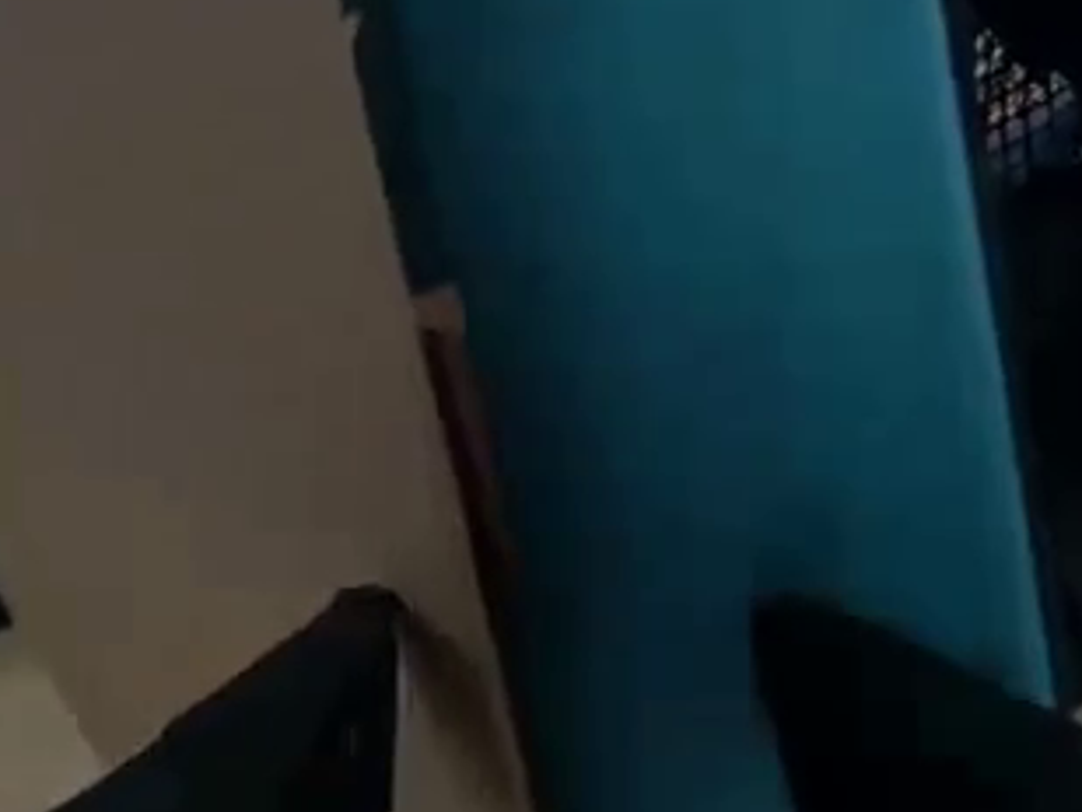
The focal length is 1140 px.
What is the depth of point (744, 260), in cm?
9.2
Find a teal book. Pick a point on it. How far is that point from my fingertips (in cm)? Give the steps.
Where the fingertips would meet: at (582, 643), depth: about 11.0 cm
Teal book: at (698, 330), depth: about 9.2 cm
Forward = object depth - fingertip depth = 9.2 - 11.0 = -1.8 cm
Right of the fingertips: about 0.8 cm
Down from the fingertips: about -2.8 cm
Straight-line distance = sqrt(forward^2 + right^2 + down^2) = sqrt((-1.8)^2 + 0.8^2 + (-2.8)^2) = 3.4 cm
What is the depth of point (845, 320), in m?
0.095
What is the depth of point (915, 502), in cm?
10.0
